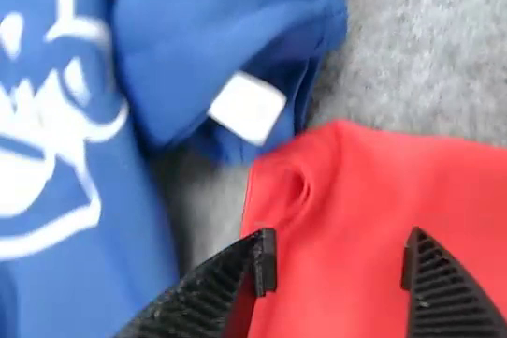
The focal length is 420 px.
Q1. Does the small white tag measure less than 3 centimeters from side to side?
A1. yes

